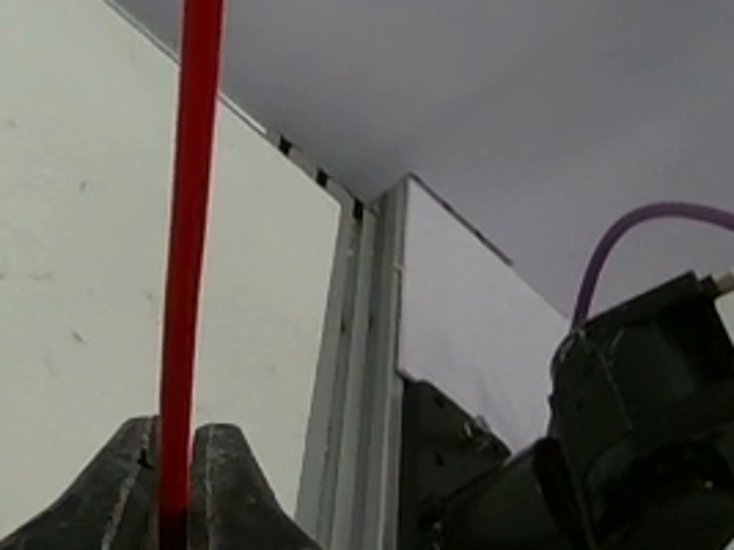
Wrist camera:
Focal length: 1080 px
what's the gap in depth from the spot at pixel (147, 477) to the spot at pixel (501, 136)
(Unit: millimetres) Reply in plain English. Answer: About 553 mm further away.
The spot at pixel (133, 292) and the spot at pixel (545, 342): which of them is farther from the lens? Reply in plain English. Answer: The spot at pixel (545, 342) is the more distant one.
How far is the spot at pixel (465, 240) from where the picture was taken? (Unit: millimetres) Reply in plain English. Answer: That's 694 mm.
